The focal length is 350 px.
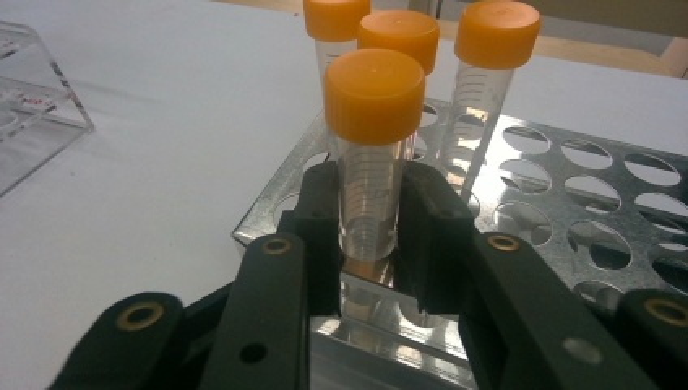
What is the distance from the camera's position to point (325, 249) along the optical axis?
76mm

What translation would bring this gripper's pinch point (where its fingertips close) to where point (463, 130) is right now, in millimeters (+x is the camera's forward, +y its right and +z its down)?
(6, 31, -28)

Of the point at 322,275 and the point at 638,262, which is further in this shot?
the point at 638,262

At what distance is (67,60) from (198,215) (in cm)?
24.8

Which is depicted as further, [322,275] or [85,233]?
[85,233]

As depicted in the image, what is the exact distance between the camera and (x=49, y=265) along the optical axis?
0.608 feet

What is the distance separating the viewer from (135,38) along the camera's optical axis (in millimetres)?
357

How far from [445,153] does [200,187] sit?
160mm

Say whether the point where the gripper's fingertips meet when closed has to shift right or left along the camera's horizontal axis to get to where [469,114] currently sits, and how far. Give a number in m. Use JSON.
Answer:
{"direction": "right", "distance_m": 0.031}

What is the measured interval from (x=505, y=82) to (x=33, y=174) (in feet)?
0.919

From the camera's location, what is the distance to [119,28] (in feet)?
1.217

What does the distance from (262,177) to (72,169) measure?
12.7 cm

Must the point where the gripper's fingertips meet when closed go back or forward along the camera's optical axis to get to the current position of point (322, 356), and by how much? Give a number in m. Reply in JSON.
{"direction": "forward", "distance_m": 0.044}

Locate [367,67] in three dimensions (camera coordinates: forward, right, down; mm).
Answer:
(61, 4, -22)

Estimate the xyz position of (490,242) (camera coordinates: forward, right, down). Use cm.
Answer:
(7.2, 3.0, 1.0)

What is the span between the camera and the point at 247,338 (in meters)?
0.051

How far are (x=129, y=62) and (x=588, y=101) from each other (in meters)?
0.409

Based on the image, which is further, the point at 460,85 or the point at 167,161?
the point at 167,161

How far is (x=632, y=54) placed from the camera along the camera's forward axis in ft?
1.292

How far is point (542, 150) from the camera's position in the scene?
0.144m

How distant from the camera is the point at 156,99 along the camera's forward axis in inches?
11.30

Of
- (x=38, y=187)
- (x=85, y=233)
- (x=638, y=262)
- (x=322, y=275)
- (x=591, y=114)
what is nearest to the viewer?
(x=322, y=275)

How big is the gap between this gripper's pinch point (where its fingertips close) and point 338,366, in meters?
0.081

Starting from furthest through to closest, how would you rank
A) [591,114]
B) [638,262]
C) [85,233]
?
[591,114]
[85,233]
[638,262]

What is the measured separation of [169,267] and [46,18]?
0.382 metres

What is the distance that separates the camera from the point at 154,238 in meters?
0.198

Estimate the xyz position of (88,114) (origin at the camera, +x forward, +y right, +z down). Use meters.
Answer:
(0.272, -0.198, -0.062)
